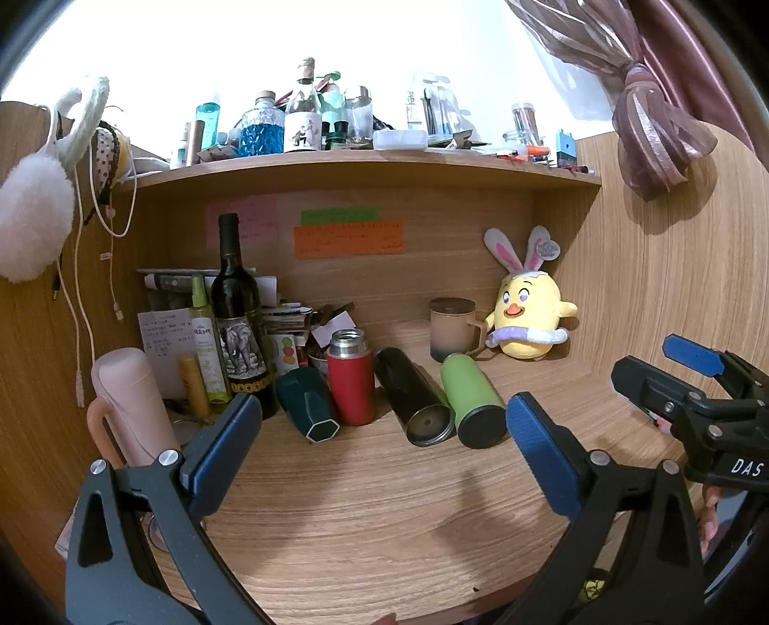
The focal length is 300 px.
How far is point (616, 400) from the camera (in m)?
0.367
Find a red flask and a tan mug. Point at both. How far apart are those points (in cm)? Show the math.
Red flask: pixel (348, 355), depth ≈ 36.5 cm
Tan mug: pixel (452, 315), depth ≈ 53.4 cm
Difference across the image ≈ 17.7 cm
Depth difference = 53.4 - 36.5 = 16.9 cm
Distance = sqrt(difference across the image^2 + depth difference^2) = sqrt(17.7^2 + 16.9^2) = 24.5 cm
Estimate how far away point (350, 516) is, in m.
0.242
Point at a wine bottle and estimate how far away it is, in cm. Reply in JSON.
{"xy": [236, 306], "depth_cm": 35.3}
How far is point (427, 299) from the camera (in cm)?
61.6
